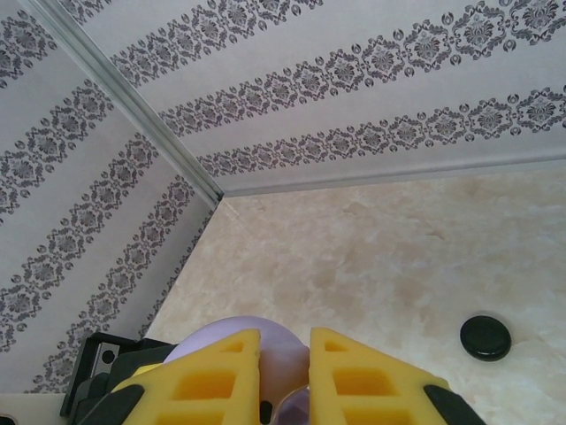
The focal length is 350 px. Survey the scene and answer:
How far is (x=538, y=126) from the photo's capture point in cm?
48.1

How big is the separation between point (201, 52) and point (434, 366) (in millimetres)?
584

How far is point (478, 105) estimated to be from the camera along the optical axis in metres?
0.490

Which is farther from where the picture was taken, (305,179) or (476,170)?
(305,179)

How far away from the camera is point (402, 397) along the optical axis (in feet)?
0.200

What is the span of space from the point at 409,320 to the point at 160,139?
2.095 feet

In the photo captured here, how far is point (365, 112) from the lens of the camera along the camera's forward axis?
567 millimetres

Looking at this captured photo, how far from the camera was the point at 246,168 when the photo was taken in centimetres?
80.2

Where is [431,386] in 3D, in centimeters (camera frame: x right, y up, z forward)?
(2.7, -3.1, 6.3)

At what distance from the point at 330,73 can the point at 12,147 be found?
534mm

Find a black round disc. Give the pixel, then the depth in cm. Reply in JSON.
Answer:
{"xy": [485, 336], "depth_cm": 37.4}

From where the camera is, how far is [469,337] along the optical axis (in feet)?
1.254

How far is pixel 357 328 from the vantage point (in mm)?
473

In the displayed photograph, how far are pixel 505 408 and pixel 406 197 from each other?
1.067 ft

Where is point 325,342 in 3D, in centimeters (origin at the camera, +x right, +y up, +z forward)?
(1.0, -3.0, 8.2)

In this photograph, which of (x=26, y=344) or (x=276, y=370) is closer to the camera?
(x=276, y=370)

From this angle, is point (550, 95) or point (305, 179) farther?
point (305, 179)

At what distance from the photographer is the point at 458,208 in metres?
0.515
